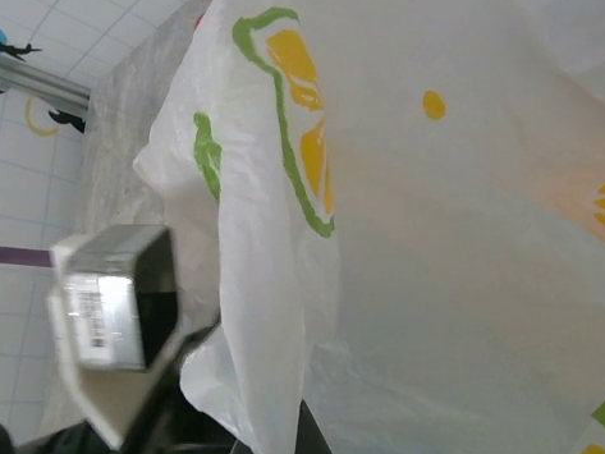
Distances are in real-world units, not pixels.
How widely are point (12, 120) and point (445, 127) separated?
79.5 cm

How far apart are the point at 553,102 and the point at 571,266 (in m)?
0.08

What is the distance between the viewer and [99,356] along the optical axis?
16.4 cm

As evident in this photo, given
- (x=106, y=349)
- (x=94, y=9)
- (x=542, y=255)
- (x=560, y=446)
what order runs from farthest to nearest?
(x=94, y=9), (x=542, y=255), (x=560, y=446), (x=106, y=349)

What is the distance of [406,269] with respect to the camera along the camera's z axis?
0.808ft

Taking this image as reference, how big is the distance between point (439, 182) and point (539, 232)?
0.05 meters

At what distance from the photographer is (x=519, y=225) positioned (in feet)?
0.82

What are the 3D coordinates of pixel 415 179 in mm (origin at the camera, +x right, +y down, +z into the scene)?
(55, -23, 251)

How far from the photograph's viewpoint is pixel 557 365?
234 mm

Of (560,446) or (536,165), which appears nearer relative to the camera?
(560,446)

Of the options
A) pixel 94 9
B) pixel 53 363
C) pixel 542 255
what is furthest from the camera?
pixel 53 363

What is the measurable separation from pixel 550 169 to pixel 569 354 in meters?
0.09

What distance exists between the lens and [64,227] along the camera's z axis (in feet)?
2.77

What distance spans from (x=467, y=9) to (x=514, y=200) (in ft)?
0.34

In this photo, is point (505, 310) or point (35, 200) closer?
point (505, 310)

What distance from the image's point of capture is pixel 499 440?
22.8cm

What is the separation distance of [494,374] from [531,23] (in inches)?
6.99

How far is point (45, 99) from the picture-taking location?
2.771 feet

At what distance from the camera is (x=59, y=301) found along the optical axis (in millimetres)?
162

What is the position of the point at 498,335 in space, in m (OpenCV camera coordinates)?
(0.094, 0.052, 0.245)

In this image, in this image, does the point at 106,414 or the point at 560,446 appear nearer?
the point at 106,414

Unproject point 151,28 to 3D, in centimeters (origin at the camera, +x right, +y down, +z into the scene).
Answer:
(-21.8, -28.6, 71.4)

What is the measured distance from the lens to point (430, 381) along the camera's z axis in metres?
0.24
